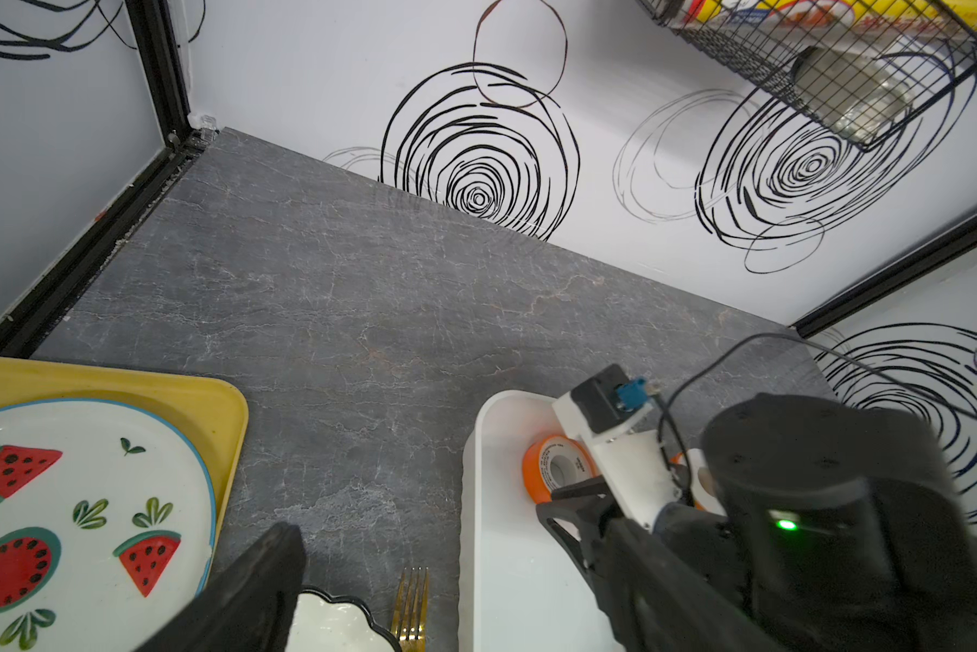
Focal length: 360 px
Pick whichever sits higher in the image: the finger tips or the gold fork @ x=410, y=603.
In the image, the finger tips appear higher than the gold fork @ x=410, y=603.
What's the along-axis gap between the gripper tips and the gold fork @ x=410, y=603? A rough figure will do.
Something like 0.10 meters.
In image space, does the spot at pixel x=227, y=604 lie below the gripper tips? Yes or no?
Yes.
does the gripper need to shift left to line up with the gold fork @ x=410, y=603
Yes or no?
Yes.
